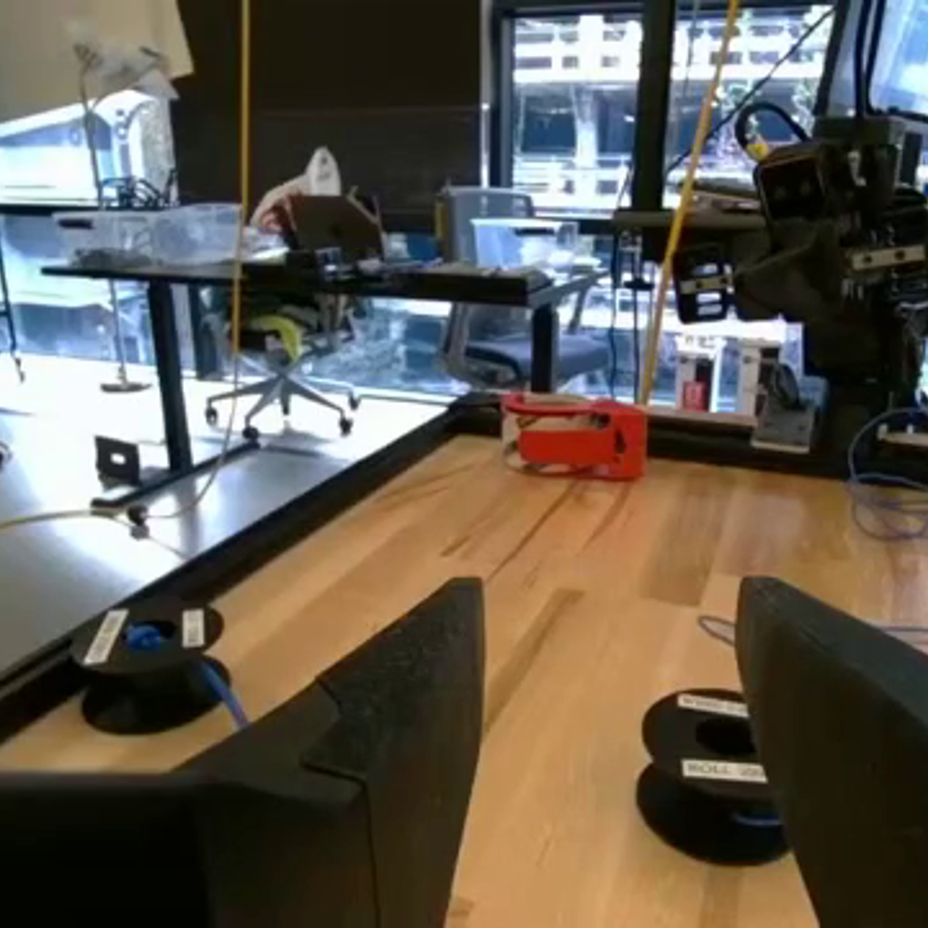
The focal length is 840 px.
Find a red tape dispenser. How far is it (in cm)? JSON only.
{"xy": [576, 436], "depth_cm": 69.8}
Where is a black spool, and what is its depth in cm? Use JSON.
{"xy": [702, 797], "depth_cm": 32.1}
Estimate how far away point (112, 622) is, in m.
0.408
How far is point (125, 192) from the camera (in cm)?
392.1
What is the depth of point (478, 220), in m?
2.448
